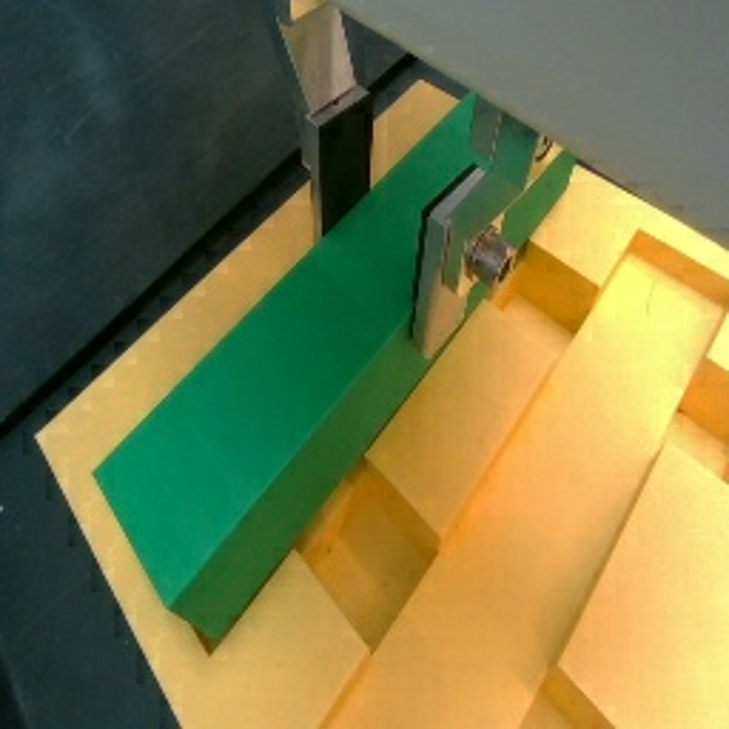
Now find how far the point at column 383, row 425 is from the point at column 539, row 411.
(A) 0.039 m (B) 0.059 m (C) 0.026 m
-> B
Now find how far the point at column 667, row 664 is from the point at column 371, row 243.
(A) 0.038 m (B) 0.121 m (C) 0.068 m
-> B
Now find how far the point at column 690, row 559 is from the point at column 622, row 286.
(A) 0.184 m (B) 0.090 m
-> B
For this image, determine the depth of the point at column 667, row 664.
(A) 0.119 m (B) 0.055 m (C) 0.255 m (D) 0.546 m
-> A
Could you check if the point at column 539, row 411 is closer to the camera than 0.098 m?
(A) Yes (B) No
-> B
Tell me the distance from the viewpoint to the point at column 622, row 286.
(A) 0.187 m (B) 0.046 m (C) 0.093 m (D) 0.378 m
-> A
